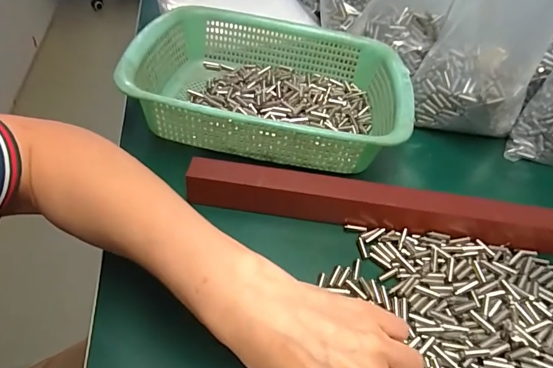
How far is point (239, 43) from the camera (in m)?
0.40
